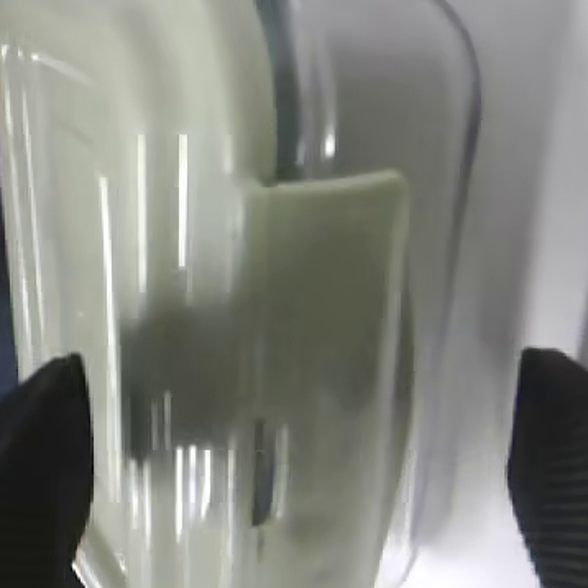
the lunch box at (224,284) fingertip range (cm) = 3.0
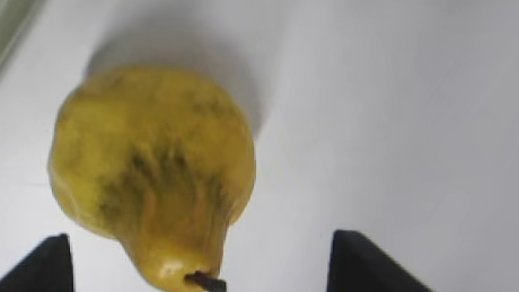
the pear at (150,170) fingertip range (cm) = 5.9
